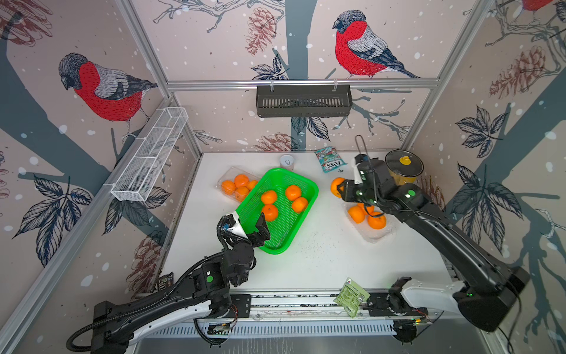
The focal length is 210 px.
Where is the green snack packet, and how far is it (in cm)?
(352, 294), 76.2 cm
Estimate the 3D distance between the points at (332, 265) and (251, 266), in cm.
43.6
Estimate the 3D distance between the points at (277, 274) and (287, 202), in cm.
32.0
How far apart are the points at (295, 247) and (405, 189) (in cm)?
53.3
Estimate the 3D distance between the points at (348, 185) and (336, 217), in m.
0.375
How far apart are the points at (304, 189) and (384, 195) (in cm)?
51.6
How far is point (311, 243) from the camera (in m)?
0.894
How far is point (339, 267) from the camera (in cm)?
83.5
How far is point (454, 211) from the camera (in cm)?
86.9
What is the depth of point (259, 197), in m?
0.989
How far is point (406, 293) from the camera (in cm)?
62.5
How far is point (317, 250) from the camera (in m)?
0.875
